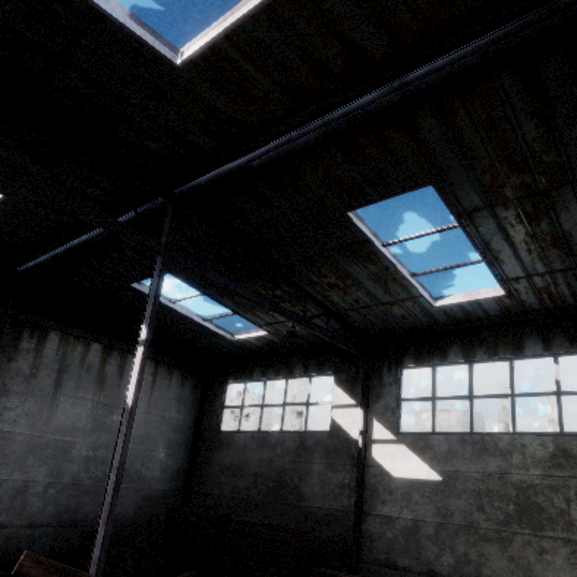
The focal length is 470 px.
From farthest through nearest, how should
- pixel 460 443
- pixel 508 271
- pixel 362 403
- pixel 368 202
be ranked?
1. pixel 362 403
2. pixel 460 443
3. pixel 508 271
4. pixel 368 202

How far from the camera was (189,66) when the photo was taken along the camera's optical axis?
23.1ft

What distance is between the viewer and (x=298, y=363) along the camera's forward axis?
17.0 m

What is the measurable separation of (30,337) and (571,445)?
621 inches

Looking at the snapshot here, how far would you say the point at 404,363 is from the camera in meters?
14.1

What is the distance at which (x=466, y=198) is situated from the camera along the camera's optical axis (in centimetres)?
877

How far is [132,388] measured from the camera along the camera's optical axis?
8625mm

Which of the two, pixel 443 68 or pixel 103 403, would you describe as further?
pixel 103 403

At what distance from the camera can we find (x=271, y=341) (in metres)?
17.1

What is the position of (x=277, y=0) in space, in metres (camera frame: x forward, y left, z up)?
(5.97, 0.10, 3.38)

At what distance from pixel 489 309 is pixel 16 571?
11261mm

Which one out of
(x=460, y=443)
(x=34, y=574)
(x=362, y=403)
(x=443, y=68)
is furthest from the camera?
(x=362, y=403)

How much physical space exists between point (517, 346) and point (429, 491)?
4.60 metres

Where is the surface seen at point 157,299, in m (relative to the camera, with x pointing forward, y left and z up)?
(9.29, 2.51, -0.26)

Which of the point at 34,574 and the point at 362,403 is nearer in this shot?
the point at 34,574

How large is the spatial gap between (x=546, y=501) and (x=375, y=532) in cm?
476

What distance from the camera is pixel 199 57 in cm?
688

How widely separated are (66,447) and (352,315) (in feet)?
33.6

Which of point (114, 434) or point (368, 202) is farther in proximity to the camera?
point (114, 434)

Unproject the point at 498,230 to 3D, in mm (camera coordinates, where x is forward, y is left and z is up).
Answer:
(9376, -4268, 1131)

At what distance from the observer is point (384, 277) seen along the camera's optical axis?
463 inches

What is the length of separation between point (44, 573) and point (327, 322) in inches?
370

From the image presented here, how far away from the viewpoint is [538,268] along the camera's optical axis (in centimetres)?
1021
